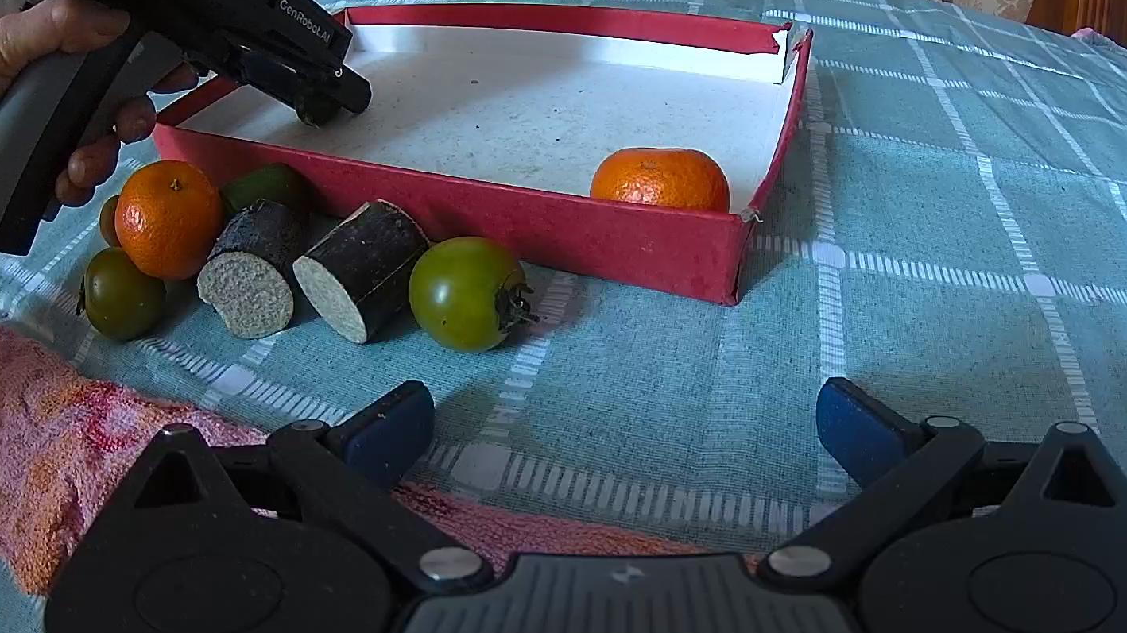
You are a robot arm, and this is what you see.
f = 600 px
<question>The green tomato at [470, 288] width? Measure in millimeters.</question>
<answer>34 mm</answer>
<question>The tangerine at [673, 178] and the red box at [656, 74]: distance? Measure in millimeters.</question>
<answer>166 mm</answer>
